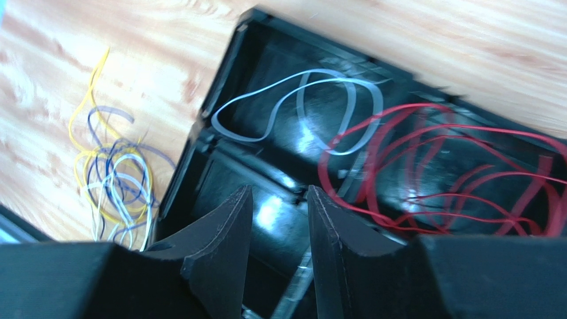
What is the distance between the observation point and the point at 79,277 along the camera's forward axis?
0.032 m

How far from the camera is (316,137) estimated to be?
0.299 meters

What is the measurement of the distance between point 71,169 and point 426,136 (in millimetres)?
450

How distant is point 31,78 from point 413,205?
0.525 m

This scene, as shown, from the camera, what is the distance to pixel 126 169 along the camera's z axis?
14.61 inches

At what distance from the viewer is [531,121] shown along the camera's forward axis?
0.256m

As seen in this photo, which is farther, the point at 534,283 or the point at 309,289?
the point at 309,289

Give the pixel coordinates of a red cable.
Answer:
(467,179)

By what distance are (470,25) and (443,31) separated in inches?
0.90

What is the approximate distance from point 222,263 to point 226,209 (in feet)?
0.093

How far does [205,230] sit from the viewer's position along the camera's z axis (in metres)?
0.087

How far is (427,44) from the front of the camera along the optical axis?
0.273 m

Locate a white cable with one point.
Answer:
[299, 106]

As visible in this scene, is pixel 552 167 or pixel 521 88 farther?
pixel 521 88

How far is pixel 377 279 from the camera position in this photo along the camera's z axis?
0.049 meters

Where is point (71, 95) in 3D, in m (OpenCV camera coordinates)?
(-0.283, -0.085, 0.385)

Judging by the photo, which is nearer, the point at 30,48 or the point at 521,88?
the point at 521,88

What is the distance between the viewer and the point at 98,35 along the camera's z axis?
1.205 feet

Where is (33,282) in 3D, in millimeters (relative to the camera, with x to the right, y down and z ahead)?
(-27, 14, 32)
